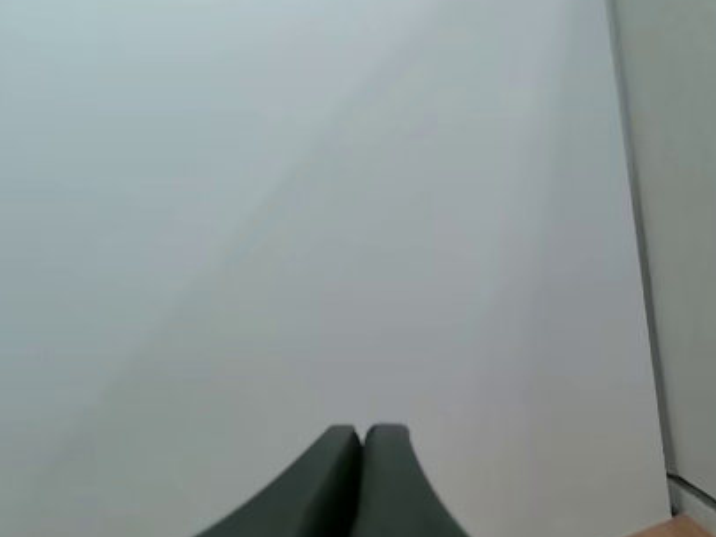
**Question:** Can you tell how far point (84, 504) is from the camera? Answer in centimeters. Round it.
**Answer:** The depth is 54 centimeters.

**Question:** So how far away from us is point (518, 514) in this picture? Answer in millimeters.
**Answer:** That's 608 millimeters.

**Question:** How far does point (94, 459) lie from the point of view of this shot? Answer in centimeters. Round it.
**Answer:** It's roughly 54 centimeters from the lens.

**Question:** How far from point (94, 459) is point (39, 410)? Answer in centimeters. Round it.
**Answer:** My estimate is 5 centimeters.

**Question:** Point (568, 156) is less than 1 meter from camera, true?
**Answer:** yes

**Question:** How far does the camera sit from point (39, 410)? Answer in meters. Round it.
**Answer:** That's 0.52 meters.

